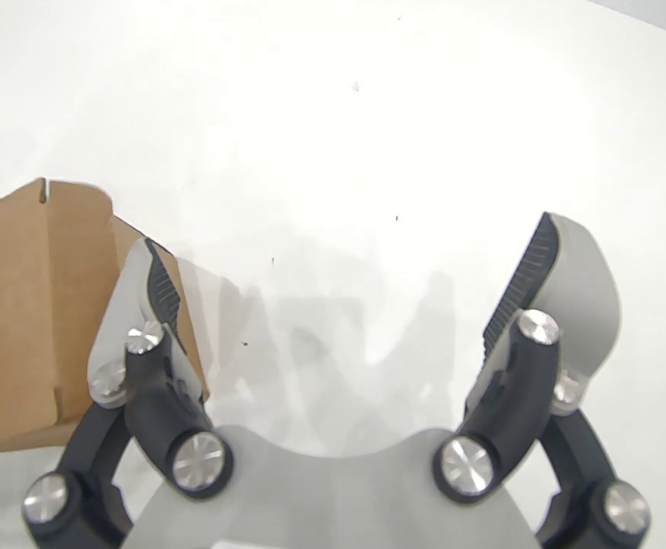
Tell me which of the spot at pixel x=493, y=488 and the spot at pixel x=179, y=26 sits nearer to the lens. spot at pixel x=493, y=488
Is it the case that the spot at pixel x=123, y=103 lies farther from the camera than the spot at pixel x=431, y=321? yes
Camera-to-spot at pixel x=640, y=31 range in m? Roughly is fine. 0.26
